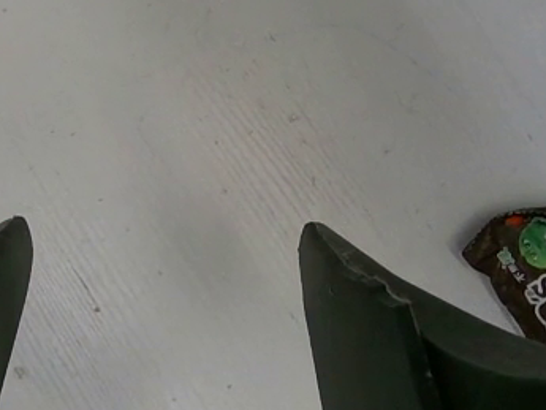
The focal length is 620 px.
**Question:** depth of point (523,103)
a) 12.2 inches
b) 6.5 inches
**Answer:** a

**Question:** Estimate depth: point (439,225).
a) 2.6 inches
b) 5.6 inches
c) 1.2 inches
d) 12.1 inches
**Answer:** d

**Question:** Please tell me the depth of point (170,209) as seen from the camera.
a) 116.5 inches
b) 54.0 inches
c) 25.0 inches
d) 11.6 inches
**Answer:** d

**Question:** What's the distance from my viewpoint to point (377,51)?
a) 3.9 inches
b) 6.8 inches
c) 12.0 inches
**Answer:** c

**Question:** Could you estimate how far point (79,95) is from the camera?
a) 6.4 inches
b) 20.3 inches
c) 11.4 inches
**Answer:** c

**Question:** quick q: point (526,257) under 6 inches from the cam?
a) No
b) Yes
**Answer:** a

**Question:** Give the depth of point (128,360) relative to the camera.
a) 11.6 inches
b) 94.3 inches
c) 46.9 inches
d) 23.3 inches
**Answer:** a

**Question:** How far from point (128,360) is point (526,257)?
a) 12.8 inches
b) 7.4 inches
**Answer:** b

